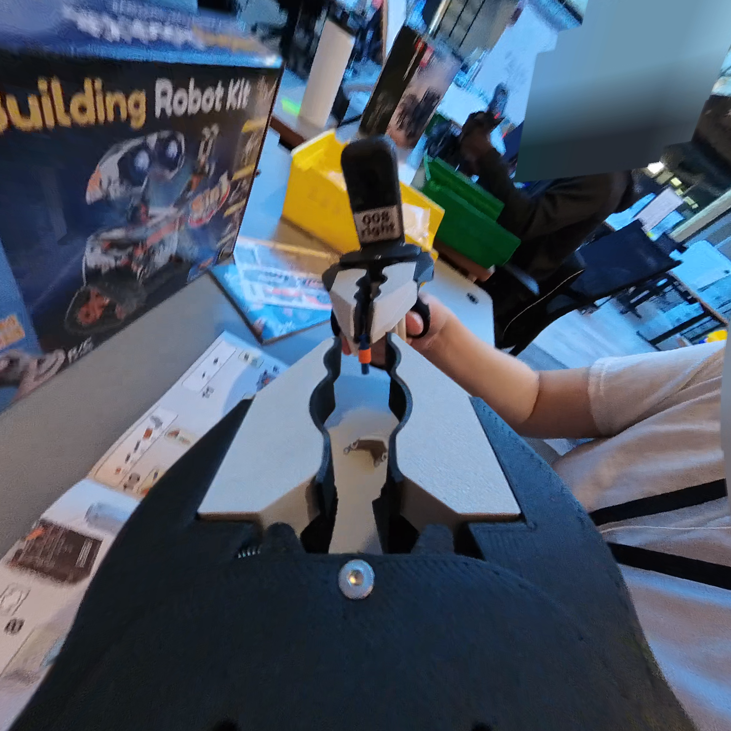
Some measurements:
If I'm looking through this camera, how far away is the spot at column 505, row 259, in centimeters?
79.8
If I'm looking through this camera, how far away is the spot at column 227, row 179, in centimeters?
30.3
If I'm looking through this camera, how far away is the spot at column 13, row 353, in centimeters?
20.5
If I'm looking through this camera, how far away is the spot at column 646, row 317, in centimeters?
482.1
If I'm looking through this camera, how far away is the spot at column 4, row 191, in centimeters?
14.5
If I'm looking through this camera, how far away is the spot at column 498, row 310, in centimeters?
125.4
